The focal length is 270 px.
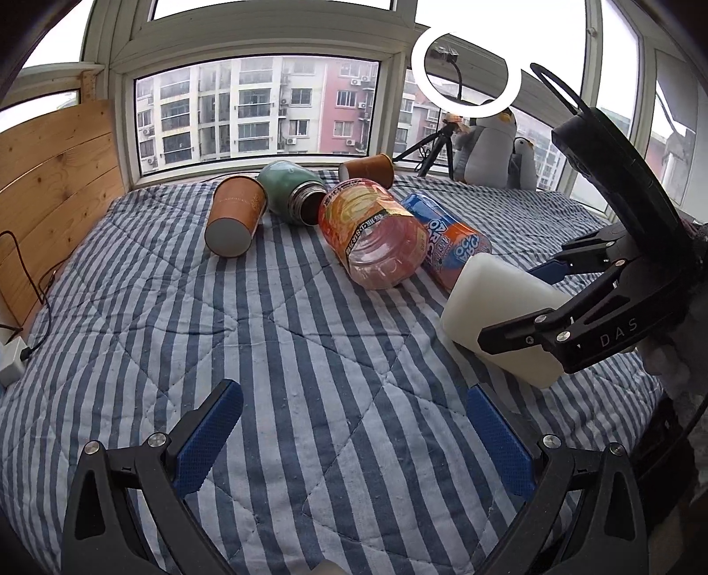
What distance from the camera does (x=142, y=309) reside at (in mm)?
199

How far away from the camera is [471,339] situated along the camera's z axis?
0.184m

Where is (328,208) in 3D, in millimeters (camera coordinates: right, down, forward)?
(-27, -92, 258)

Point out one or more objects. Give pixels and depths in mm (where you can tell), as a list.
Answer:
- ring light (465, 75)
- green flask (292, 190): 306 mm
- brown paper cup (235, 212): 248 mm
- striped bed cover (288, 354): 191 mm
- wooden headboard (53, 186)
- orange-labelled bottle (376, 235): 219 mm

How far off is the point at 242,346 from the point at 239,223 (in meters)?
0.131

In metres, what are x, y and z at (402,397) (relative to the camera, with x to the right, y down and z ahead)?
(0.032, 0.065, 0.175)

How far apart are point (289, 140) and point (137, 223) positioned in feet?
1.472

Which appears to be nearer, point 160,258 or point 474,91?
point 160,258

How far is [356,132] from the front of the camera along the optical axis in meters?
0.641

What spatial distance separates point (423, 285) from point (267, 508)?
0.238 metres

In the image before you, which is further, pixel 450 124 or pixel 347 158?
pixel 347 158

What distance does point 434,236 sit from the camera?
0.865ft

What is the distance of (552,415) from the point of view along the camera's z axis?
0.164 meters

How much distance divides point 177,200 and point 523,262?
1.923 feet

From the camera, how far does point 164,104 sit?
1.363ft

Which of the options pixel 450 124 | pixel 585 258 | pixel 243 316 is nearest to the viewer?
pixel 585 258

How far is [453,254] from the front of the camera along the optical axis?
243mm

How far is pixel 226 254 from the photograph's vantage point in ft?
0.891
